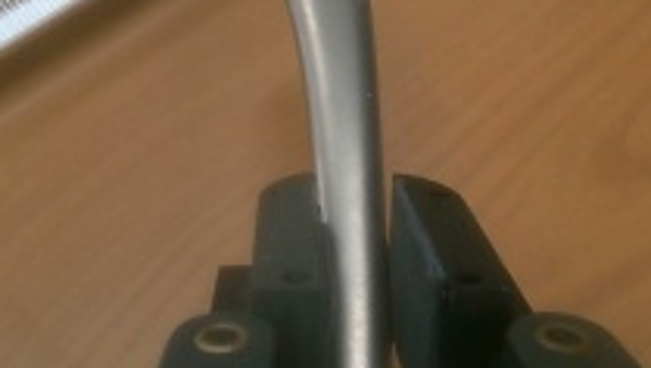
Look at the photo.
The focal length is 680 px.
Query: how far apart the point at (191, 1) and the point at (403, 70)
Use cm.
Result: 6.2 centimetres.
Query: Is it the point at (331, 145) or the point at (580, 357) that's closer to the camera?
Result: The point at (580, 357).
Query: Next: depth of the point at (191, 1) minus depth of the point at (160, 263). Use cm.
Result: 2.9 centimetres.
Query: depth of the point at (434, 160)
Use cm.
Result: 17.3 centimetres.
Query: What's the depth to the point at (481, 85), in cm?
Result: 18.3 centimetres.
Query: Estimate the camera's range to the point at (403, 70). Use cm.
Result: 18.3 centimetres.
Query: Give an estimate of the distance between the point at (160, 263) and the point at (580, 357). Use cm.
Result: 11.1 centimetres.
